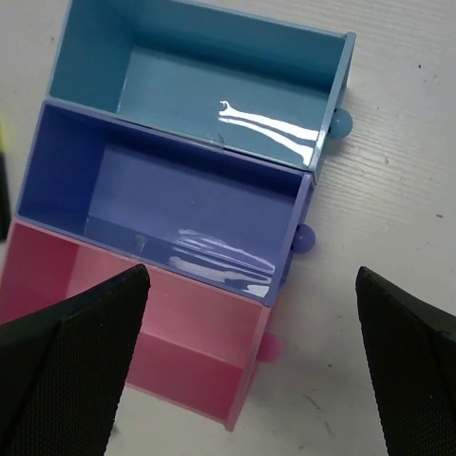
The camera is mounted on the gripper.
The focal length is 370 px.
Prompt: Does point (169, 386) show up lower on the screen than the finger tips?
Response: Yes.

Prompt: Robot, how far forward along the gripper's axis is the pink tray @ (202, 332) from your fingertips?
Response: Around 3.8 cm to go.

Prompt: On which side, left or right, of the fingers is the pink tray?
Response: Going by the photo, left.

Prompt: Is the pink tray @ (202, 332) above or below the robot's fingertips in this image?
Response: In the image, the pink tray @ (202, 332) is below the robot's fingertips.

